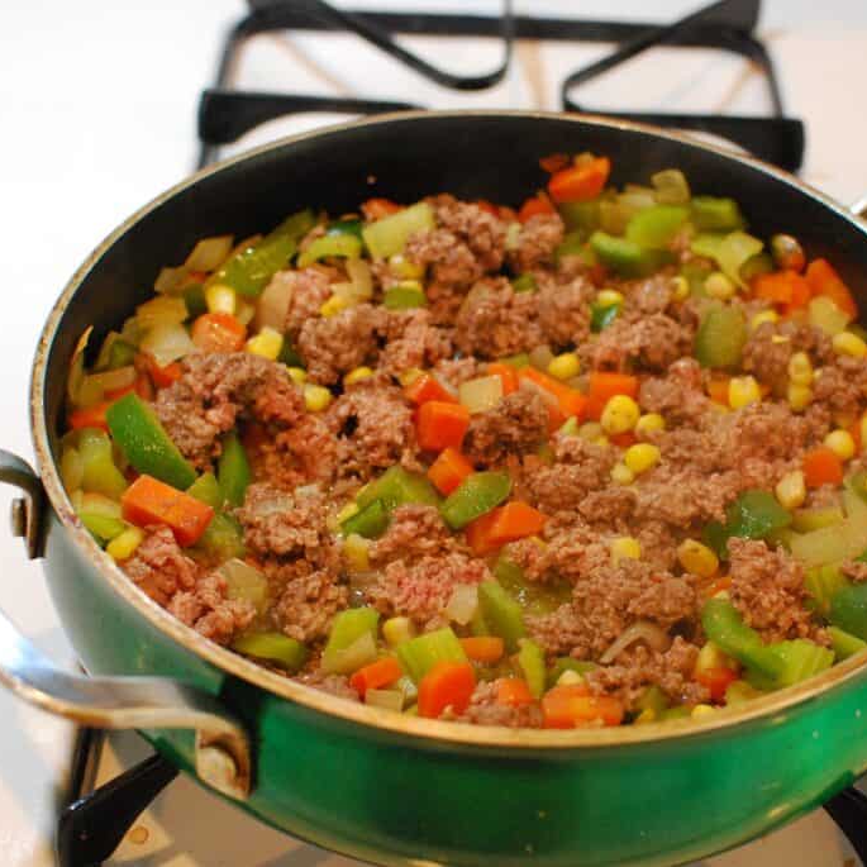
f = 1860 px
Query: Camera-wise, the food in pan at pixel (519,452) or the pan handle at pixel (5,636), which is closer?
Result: The pan handle is closest.
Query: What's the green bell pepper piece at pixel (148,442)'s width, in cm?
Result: Just about 1.4 centimetres.
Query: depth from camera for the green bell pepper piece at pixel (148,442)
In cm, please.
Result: About 55.8 centimetres.
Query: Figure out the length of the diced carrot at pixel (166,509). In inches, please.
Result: About 1.0 inches.
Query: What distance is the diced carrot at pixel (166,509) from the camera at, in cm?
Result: I'd say 54.5 centimetres.
